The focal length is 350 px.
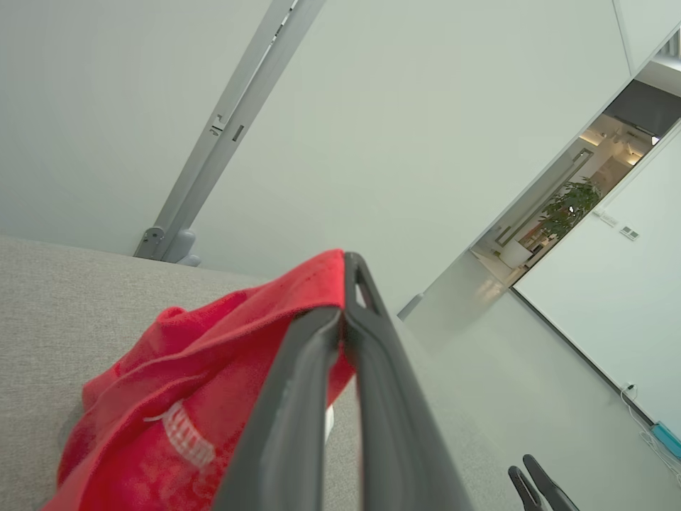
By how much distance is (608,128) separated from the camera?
3469 mm

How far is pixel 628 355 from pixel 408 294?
2054 mm

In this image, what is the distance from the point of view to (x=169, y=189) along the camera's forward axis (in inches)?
25.63

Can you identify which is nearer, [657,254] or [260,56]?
[260,56]

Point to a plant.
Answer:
(569, 206)

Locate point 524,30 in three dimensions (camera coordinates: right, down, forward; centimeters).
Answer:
(43.4, -53.1, 80.1)

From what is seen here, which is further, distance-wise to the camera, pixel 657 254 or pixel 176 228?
pixel 657 254

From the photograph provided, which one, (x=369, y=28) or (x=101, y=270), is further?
(x=369, y=28)

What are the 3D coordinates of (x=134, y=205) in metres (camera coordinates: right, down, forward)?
(-0.395, -0.096, 0.638)

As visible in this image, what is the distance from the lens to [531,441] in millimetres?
1599

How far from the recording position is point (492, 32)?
76.5 centimetres

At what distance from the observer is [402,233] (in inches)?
43.66

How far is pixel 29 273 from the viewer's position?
308mm

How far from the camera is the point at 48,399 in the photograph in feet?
0.783

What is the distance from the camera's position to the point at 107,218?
626mm

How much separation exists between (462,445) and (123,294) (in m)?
0.509

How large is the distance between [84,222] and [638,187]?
140.66 inches

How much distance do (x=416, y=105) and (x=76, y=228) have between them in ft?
2.484
